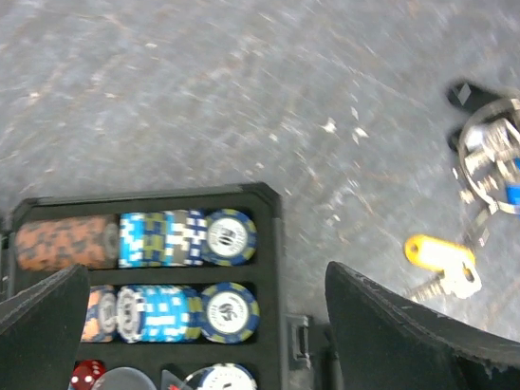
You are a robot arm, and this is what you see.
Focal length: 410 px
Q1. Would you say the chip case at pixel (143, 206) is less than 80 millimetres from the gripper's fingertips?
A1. Nope

